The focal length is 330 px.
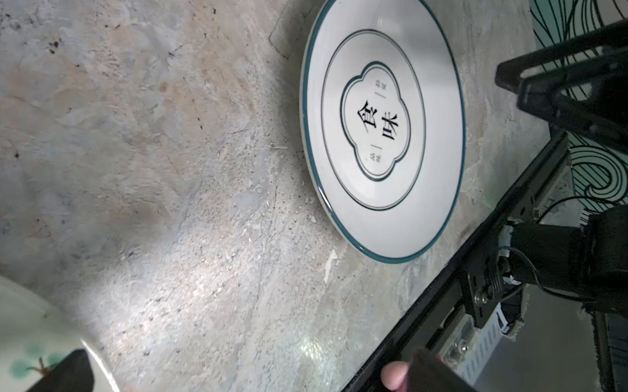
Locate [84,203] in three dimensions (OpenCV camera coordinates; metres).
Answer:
(-0.104, 0.003, 0.133)

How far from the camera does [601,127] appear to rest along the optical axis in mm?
180

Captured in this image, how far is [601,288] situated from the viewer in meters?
0.35

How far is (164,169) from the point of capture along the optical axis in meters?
0.16

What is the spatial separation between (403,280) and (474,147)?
0.18 meters

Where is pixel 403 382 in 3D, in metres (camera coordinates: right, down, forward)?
(0.064, 0.131, 0.277)

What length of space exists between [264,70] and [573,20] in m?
0.58

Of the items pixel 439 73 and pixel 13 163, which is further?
pixel 439 73

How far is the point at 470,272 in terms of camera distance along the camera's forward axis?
373 millimetres

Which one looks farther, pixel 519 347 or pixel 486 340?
pixel 519 347

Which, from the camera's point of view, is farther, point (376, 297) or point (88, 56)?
point (376, 297)

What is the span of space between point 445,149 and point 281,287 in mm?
212

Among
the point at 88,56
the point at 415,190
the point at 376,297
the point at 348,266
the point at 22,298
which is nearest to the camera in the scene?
the point at 22,298

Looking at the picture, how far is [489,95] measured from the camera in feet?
1.41

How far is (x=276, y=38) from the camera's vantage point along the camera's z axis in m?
0.21

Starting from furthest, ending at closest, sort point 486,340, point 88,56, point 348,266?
point 486,340, point 348,266, point 88,56

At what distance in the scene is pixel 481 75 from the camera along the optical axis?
41.8cm

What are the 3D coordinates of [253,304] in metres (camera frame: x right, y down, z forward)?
(-0.038, 0.061, 0.200)

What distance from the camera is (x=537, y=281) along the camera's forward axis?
400 mm

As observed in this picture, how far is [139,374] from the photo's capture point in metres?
0.15

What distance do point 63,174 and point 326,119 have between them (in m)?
0.17

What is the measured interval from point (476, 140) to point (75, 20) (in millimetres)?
401

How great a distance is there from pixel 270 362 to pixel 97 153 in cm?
15.5
